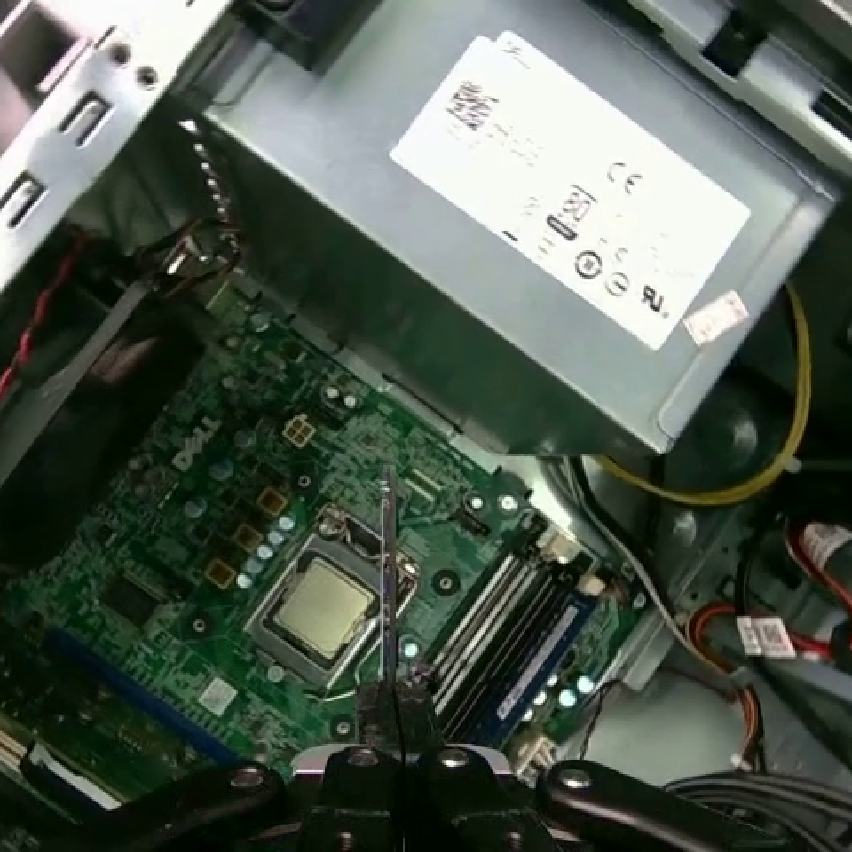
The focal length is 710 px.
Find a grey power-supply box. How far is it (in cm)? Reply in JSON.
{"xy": [531, 233], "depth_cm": 16.5}
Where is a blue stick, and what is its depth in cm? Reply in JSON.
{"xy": [547, 655], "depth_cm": 28.7}
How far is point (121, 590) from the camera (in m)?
0.293
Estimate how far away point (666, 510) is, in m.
0.324
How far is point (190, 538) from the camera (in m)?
0.298
